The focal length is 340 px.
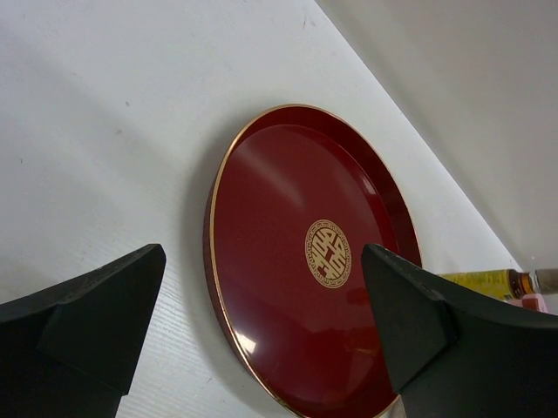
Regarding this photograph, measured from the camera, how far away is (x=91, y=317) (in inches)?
3.74

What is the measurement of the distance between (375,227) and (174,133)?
0.264 metres

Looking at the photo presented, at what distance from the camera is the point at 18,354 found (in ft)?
0.227

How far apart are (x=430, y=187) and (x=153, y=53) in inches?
18.47

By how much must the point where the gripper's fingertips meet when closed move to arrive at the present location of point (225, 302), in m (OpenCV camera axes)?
(-0.030, 0.050, 0.104)

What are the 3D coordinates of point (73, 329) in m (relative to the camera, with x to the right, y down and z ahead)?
(-0.051, 0.030, 0.087)

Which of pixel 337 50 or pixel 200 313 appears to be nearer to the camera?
pixel 200 313

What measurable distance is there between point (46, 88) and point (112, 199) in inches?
3.18

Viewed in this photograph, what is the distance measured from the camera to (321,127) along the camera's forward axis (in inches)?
14.95

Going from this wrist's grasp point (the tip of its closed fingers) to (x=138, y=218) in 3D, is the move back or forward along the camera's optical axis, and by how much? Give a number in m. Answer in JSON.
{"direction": "forward", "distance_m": 0.082}

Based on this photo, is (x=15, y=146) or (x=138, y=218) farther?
(x=138, y=218)

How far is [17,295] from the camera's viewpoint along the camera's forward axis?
0.178 m

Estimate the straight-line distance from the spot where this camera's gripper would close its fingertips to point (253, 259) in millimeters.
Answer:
134

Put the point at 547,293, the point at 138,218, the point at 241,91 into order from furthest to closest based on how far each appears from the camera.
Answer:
the point at 547,293
the point at 241,91
the point at 138,218

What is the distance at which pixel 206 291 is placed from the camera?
0.821 feet

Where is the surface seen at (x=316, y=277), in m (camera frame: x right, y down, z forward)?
(0.042, 0.061, 0.325)

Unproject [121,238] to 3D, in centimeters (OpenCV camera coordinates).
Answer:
(-9.8, 1.6, 22.0)

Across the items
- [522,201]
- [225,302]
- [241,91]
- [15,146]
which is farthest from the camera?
[522,201]

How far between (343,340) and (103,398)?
26.3 centimetres

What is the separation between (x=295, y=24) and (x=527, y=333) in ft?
1.476

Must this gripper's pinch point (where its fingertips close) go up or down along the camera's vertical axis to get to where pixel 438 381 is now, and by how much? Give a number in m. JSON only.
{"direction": "down", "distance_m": 0.024}

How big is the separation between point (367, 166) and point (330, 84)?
4.67 inches

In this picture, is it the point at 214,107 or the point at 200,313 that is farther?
the point at 214,107

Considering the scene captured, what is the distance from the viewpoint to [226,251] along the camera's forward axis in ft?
0.872

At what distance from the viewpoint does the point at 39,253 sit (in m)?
0.189

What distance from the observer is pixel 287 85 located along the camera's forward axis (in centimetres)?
37.8

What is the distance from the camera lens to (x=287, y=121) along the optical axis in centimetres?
34.5
